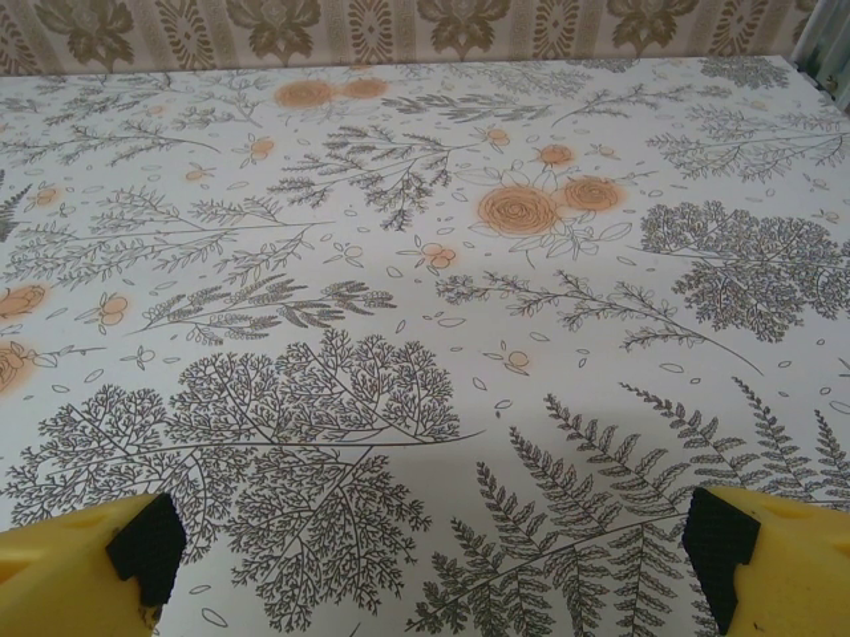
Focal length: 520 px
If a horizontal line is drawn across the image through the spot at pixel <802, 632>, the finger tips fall above it.
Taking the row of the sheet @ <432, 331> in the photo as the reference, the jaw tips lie below it.
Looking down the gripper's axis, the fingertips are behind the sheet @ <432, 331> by 12 centimeters.
